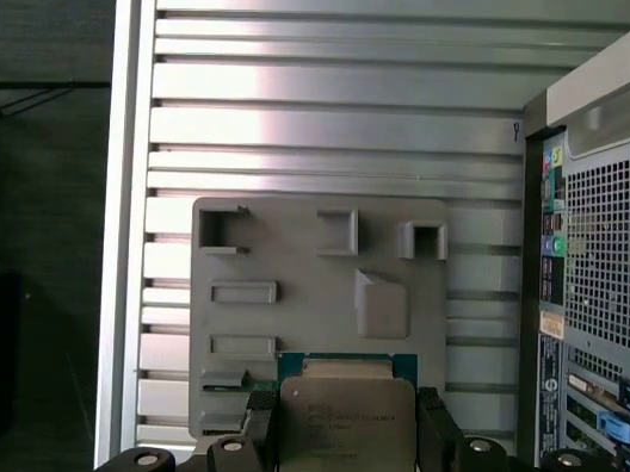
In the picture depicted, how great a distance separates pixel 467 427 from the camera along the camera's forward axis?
407 millimetres

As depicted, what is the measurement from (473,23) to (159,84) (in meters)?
0.28

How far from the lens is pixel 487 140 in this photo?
0.41 meters

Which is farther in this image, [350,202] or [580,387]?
[350,202]

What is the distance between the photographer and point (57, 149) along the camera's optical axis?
1.28 m

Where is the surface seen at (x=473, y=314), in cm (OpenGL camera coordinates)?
(13.6, -6.7, -40.8)

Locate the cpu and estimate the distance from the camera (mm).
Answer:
(339, 434), 149 mm

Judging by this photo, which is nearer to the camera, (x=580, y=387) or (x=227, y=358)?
(x=580, y=387)

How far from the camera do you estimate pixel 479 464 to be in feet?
0.34

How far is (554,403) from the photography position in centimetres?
38.9

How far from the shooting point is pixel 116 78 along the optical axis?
41.7 cm

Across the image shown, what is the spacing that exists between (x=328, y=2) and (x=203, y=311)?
0.29 metres

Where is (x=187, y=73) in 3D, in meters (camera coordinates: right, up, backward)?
(-0.113, 0.145, -0.416)

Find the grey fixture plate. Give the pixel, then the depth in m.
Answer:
(320, 290), 0.404 m

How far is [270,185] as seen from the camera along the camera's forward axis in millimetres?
413

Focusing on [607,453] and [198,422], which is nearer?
[607,453]

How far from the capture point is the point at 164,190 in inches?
16.53

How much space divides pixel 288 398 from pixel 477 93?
34.7 centimetres

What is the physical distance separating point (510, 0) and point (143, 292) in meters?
0.41
